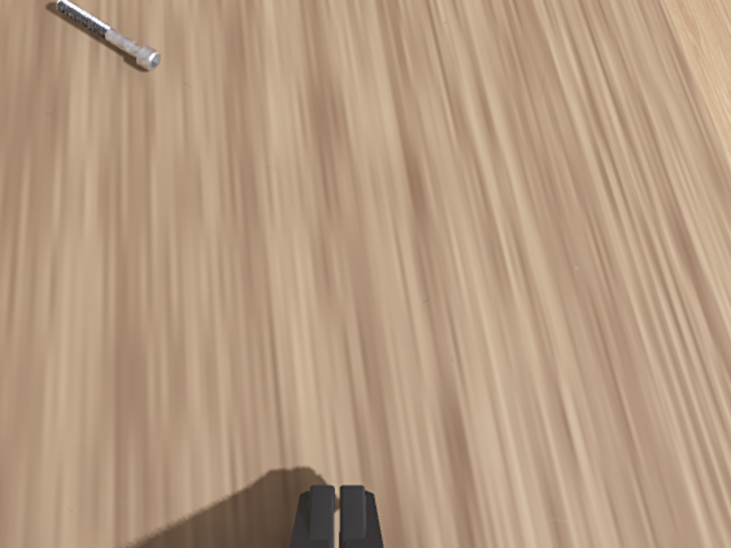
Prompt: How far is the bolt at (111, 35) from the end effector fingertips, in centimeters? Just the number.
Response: 13.6

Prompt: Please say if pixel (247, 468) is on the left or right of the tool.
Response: left

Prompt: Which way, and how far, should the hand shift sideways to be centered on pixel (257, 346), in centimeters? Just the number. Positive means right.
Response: -2.0

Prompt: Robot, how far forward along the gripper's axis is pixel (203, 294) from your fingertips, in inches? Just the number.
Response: 1.4

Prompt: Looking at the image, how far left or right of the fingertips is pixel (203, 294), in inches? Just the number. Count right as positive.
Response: -1.3

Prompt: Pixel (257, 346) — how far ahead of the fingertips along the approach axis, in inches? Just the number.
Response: 1.1

